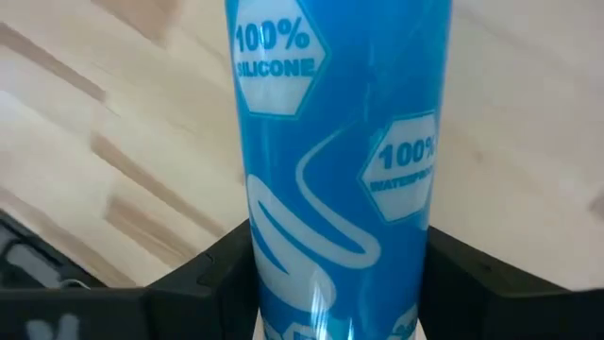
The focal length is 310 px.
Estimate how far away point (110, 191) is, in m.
0.210
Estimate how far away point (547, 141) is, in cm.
13.9
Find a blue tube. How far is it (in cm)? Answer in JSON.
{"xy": [338, 59], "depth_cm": 5.6}
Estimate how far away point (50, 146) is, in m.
0.214
